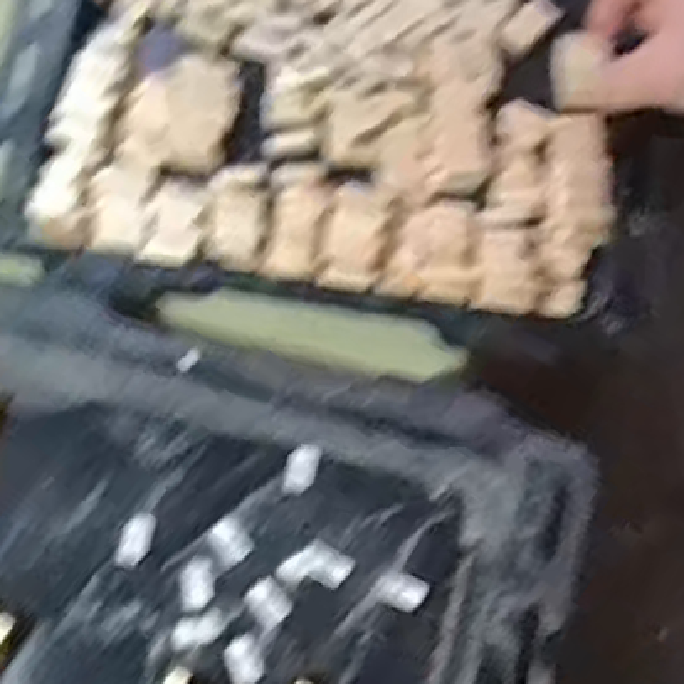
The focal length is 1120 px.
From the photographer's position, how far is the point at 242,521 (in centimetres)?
52.6

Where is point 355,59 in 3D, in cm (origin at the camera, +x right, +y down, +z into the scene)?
(0.7, -14.9, 61.2)

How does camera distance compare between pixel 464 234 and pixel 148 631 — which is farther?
pixel 464 234

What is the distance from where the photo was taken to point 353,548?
518mm

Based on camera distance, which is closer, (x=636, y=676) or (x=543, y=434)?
(x=543, y=434)

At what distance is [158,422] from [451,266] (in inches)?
6.36

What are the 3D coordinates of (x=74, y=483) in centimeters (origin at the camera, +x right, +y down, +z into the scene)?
(-12.8, 6.8, 53.4)

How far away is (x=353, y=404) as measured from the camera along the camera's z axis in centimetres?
53.9

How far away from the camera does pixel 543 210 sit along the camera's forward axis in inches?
22.55

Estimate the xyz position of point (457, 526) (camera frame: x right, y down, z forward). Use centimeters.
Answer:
(5.4, 8.6, 51.9)

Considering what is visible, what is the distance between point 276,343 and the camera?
552 mm

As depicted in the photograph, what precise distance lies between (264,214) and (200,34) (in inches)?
4.61

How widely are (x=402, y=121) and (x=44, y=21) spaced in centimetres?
19.9

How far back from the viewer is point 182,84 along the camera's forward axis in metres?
0.600

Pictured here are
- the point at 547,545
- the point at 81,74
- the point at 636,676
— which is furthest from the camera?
the point at 636,676

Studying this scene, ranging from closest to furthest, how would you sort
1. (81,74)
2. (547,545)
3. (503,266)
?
1. (547,545)
2. (503,266)
3. (81,74)

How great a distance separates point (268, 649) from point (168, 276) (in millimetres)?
188

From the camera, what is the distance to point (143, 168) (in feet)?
1.926

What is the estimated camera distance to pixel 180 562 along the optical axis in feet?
1.704

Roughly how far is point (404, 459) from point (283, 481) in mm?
59

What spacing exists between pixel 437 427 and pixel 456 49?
207 mm

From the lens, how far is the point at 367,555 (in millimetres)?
517

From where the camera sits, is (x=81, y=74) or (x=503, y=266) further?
(x=81, y=74)
